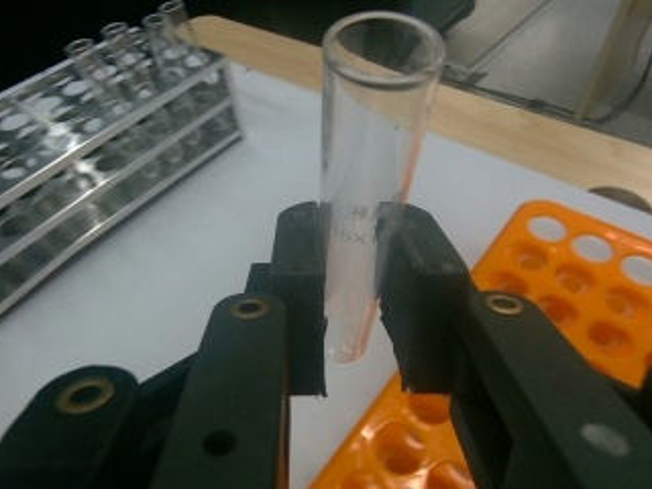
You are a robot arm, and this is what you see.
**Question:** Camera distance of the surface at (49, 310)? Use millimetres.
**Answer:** 273

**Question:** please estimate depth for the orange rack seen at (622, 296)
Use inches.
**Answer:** 7.9

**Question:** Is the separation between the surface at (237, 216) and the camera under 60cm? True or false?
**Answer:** true

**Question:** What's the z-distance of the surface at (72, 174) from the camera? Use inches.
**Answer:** 11.0

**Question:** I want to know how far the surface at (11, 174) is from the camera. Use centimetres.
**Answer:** 24.8

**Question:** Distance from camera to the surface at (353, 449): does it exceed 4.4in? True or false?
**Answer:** true

